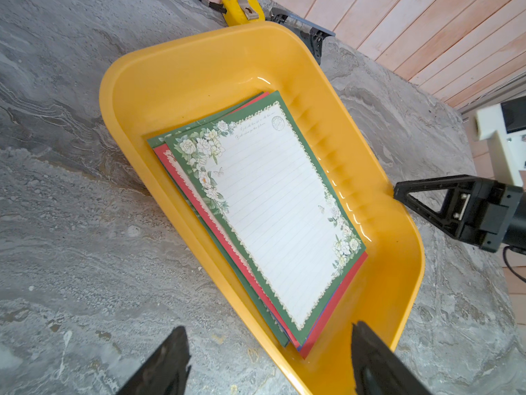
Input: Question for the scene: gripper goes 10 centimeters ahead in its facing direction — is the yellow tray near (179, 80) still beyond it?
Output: yes
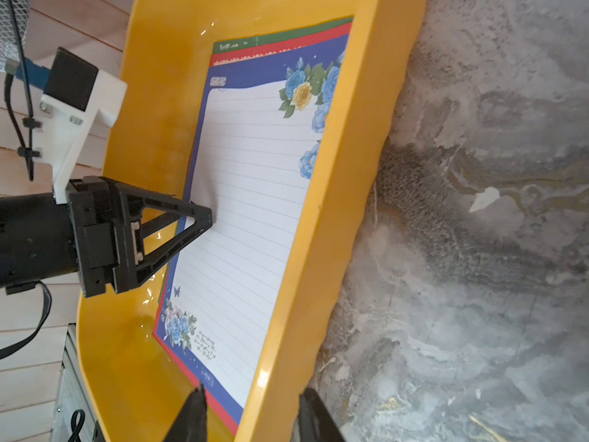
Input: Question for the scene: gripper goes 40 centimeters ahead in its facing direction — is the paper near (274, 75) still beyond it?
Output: no
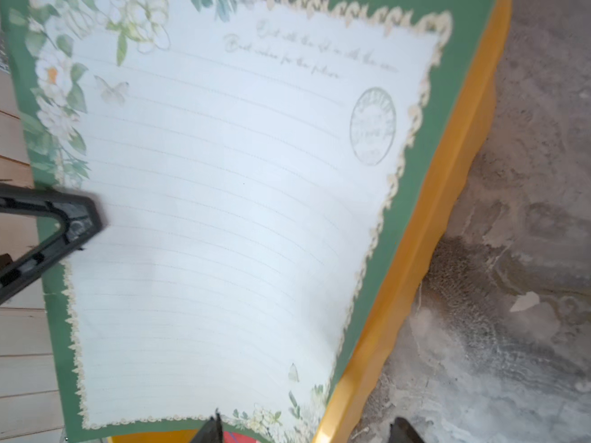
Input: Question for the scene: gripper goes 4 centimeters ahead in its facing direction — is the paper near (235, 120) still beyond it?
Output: yes
